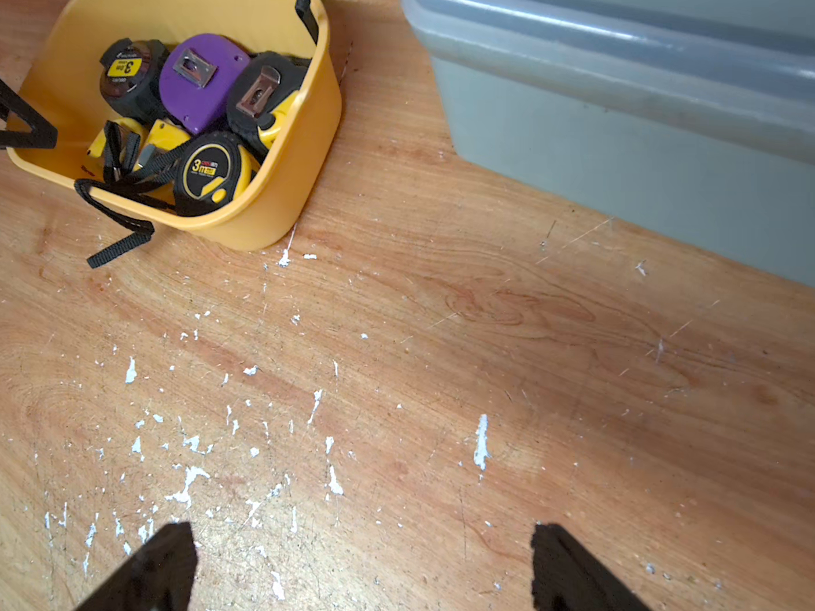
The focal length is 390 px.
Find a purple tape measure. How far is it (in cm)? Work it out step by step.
Location: (205, 64)
Edge pixels: (178, 121), (220, 36)
Span in the image = sqrt((220 - 178)^2 + (121 - 36)^2) = 95 px
True span: about 7.2 cm
Depth = focal length * true span / span in the image = 390 * 7.2 / 95 = 29.6 cm
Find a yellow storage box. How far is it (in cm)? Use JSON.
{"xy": [251, 15], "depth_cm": 29.1}
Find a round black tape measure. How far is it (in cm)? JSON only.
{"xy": [132, 62], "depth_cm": 32.7}
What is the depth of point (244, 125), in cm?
27.7
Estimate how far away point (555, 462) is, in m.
0.206
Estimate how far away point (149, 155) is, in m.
0.313
